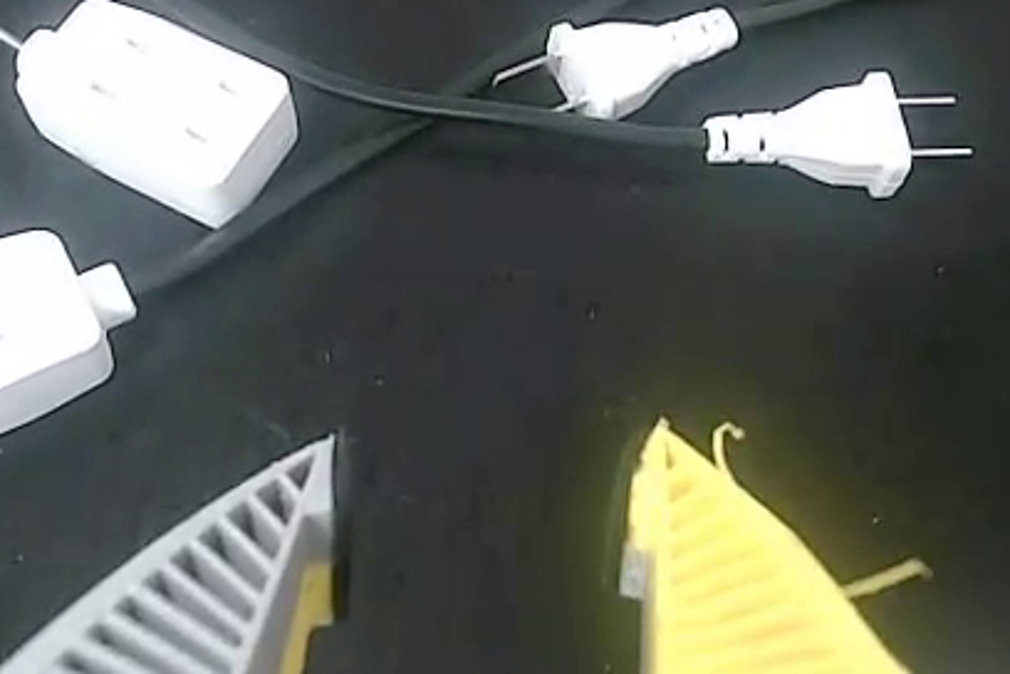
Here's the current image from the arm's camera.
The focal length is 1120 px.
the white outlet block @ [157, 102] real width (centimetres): 3
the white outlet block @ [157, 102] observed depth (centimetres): 21
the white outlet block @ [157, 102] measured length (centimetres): 6
